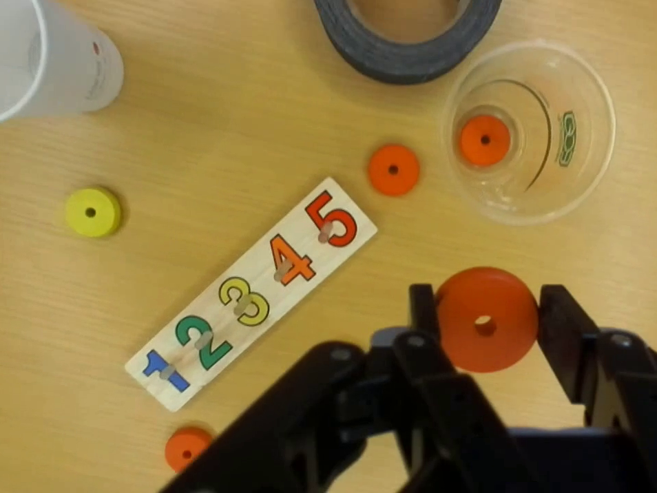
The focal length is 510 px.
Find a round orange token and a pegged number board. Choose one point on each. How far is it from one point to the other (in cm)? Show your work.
Round orange token: pixel (488, 312), depth: about 16.7 cm
Pegged number board: pixel (320, 233), depth: about 37.2 cm
Difference across the image: about 9.3 cm
Depth difference = 37.2 - 16.7 = 20.5 cm
Straight-line distance = sqrt(difference across the image^2 + depth difference^2) = sqrt(9.3^2 + 20.5^2) = 22.5 cm
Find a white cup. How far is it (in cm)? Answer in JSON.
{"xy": [60, 85], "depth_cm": 27.9}
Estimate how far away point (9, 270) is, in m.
0.380
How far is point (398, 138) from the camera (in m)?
0.373
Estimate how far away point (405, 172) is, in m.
0.369
